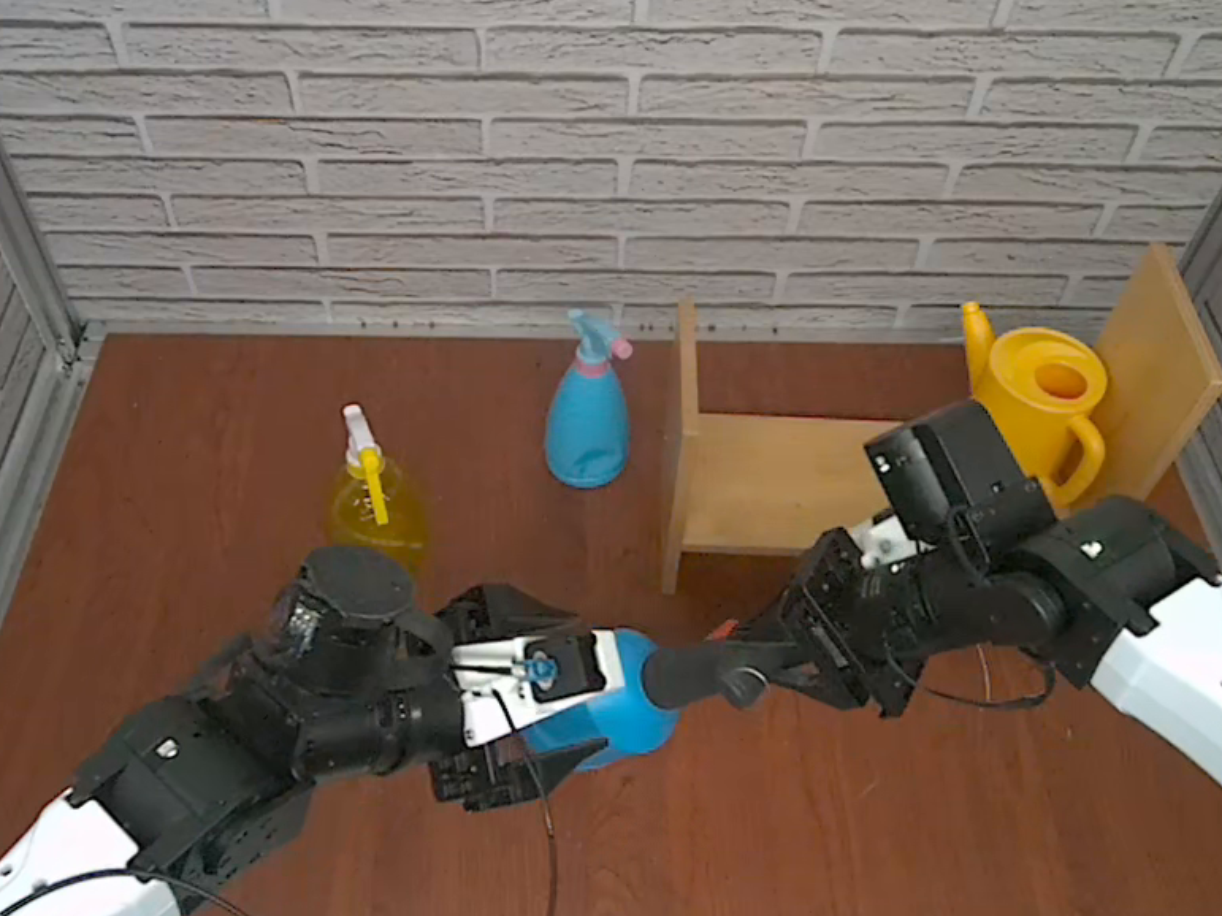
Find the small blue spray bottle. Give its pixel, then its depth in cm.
(585, 431), 105.4 cm
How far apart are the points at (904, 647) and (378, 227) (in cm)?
72.6
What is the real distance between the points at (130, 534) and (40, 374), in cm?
28.6
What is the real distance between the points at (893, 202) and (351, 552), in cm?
78.6
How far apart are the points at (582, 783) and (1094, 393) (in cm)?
52.1
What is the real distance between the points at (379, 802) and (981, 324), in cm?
65.7
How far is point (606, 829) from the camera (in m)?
0.898
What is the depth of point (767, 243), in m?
1.178
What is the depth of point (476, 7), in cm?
97.9
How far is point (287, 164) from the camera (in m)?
1.103
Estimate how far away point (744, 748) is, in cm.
94.1
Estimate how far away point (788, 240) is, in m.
1.179
